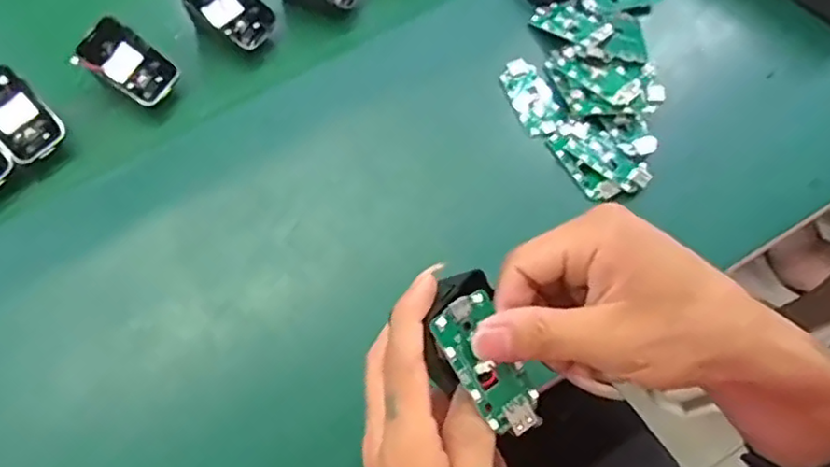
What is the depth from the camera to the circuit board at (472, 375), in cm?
26.8
